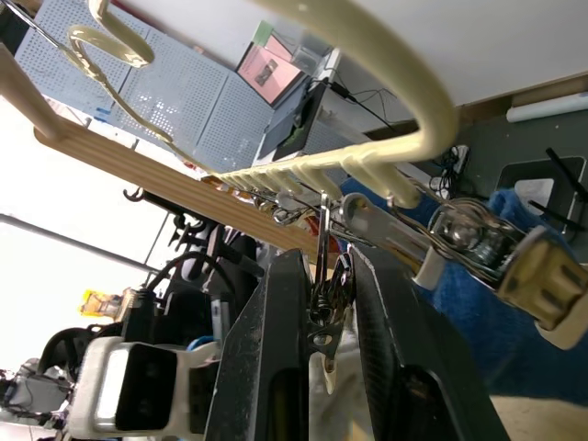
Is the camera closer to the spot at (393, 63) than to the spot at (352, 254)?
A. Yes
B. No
A
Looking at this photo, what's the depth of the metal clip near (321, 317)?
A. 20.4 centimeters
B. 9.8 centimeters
B
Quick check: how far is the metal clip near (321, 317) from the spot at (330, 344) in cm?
0.9 centimeters
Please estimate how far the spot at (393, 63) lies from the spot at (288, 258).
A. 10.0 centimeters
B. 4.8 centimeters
B
